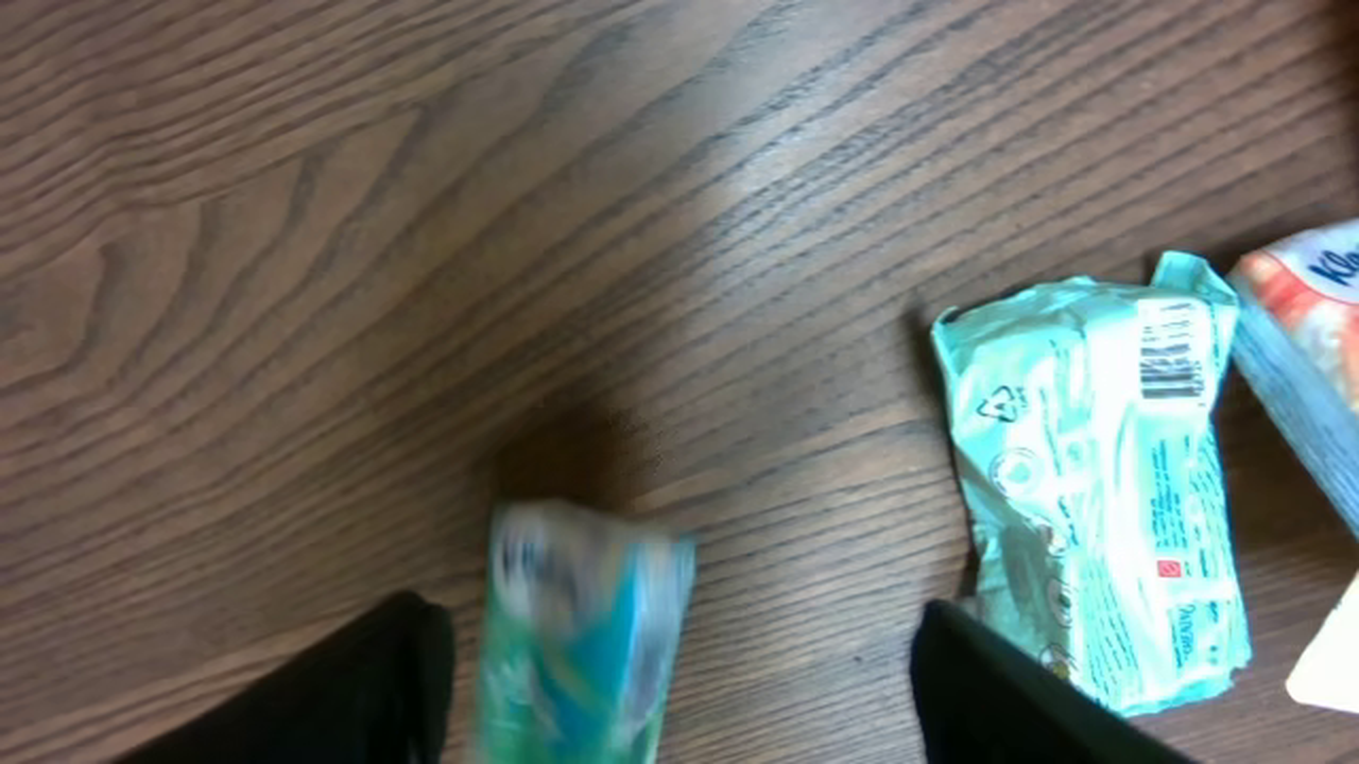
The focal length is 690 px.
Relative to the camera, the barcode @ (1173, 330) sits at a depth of 167 millimeters.
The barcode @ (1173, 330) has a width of 14 millimeters.
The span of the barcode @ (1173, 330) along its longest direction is 24 millimeters.
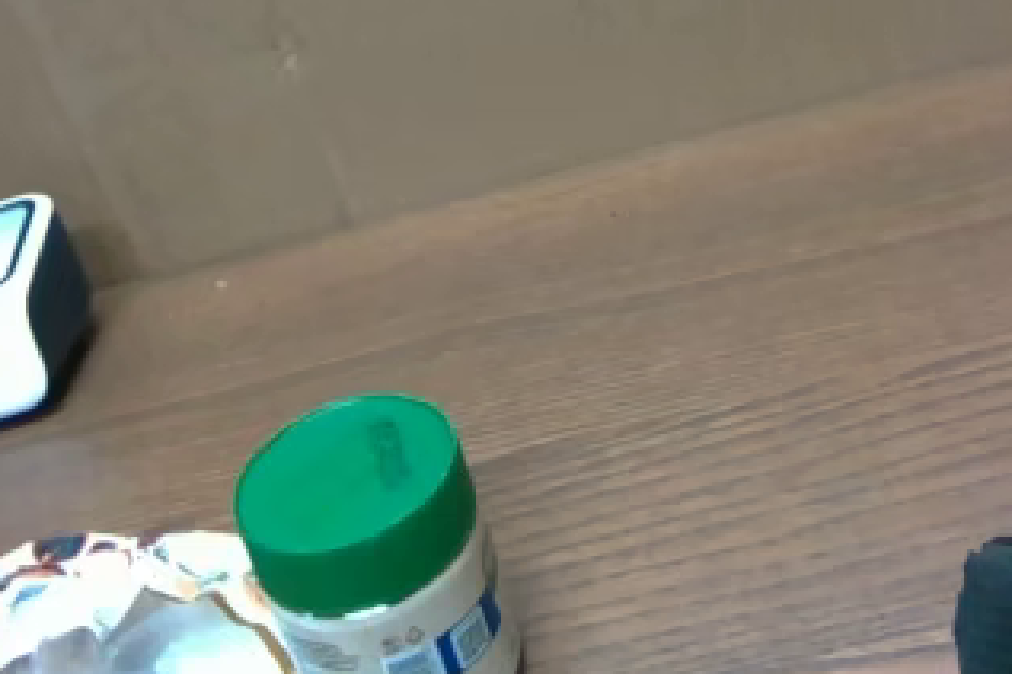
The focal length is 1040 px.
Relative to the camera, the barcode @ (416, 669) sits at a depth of 280 millimeters.
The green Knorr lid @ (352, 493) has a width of 62 millimeters.
